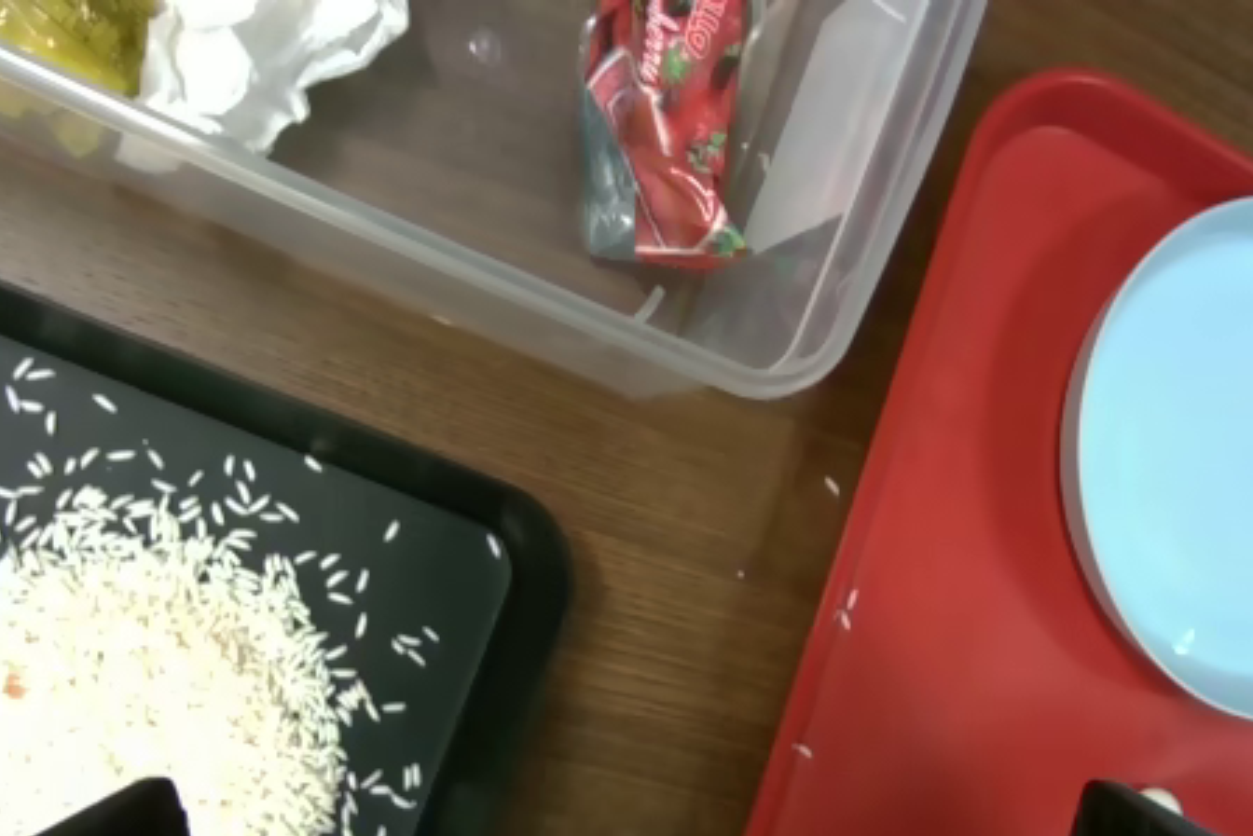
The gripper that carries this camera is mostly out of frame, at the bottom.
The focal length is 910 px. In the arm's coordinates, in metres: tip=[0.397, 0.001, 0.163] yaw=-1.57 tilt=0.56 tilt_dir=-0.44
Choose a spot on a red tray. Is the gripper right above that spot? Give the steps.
Red tray: at (980, 700)
Where the gripper would land: (479, 646)
Offset right in the picture ≈ 0.166 m
Offset up in the picture ≈ -0.022 m
Picture right, in the arm's axes = (cos(yaw), sin(yaw)) = (cos(-1.57), sin(-1.57)) = (0.001, -1.000)
Picture up, in the arm's axes = (-sin(yaw), cos(yaw)) = (1.000, 0.001)
Move = offset right × picture right + offset up × picture up = 0.166 × (0.001, -1.000) + (-0.022) × (1.000, 0.001) = (-0.022, -0.166) m
Goal = tip + move = (0.397, 0.001) + (-0.022, -0.166) = (0.375, -0.165) m
Distance to move = √((-0.022)² + (-0.166)²) = 0.167 m
Lined up (within 0.02 m)? 0.167 ≥ 0.02, so no
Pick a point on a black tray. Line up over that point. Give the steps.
Black tray: at (502, 588)
Where the gripper would land: (479, 646)
Offset right in the picture ≈ 0.006 m
Offset up in the picture ≈ 0.016 m
Picture right, in the arm's axes = (cos(yaw), sin(yaw)) = (cos(-1.57), sin(-1.57)) = (0.001, -1.000)
Picture up, in the arm's axes = (-sin(yaw), cos(yaw)) = (1.000, 0.001)
Move = offset right × picture right + offset up × picture up = 0.006 × (0.001, -1.000) + 0.016 × (1.000, 0.001) = (0.016, -0.006) m
Goal = tip + move = (0.397, 0.001) + (0.016, -0.006) = (0.413, -0.005) m
Distance to move = √(0.016² + (-0.006)²) = 0.017 m
Already lined up (within 0.02 m)? 0.017 < 0.02, so yes
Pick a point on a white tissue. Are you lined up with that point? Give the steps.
White tissue: at (239, 54)
Where the gripper would land: (479, 646)
Offset right in the picture ≈ -0.062 m
Offset up in the picture ≈ 0.144 m
Picture right, in the arm's axes = (cos(yaw), sin(yaw)) = (cos(-1.57), sin(-1.57)) = (0.001, -1.000)
Picture up, in the arm's axes = (-sin(yaw), cos(yaw)) = (1.000, 0.001)
Move = offset right × picture right + offset up × picture up = -0.062 × (0.001, -1.000) + 0.144 × (1.000, 0.001) = (0.144, 0.062) m
Goal = tip + move = (0.397, 0.001) + (0.144, 0.062) = (0.541, 0.063) m
Distance to move = √(0.144² + 0.062²) = 0.157 m
Lined up (within 0.02 m)? 0.157 ≥ 0.02, so no
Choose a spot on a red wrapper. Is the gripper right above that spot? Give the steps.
Red wrapper: at (664, 43)
Where the gripper would land: (479, 646)
Offset right in the picture ≈ 0.044 m
Offset up in the picture ≈ 0.167 m
Picture right, in the arm's axes = (cos(yaw), sin(yaw)) = (cos(-1.57), sin(-1.57)) = (0.001, -1.000)
Picture up, in the arm's axes = (-sin(yaw), cos(yaw)) = (1.000, 0.001)
Move = offset right × picture right + offset up × picture up = 0.044 × (0.001, -1.000) + 0.167 × (1.000, 0.001) = (0.167, -0.044) m
Goal = tip + move = (0.397, 0.001) + (0.167, -0.044) = (0.564, -0.043) m
Distance to move = √(0.167² + (-0.044)²) = 0.173 m
Lined up (within 0.02 m)? 0.173 ≥ 0.02, so no
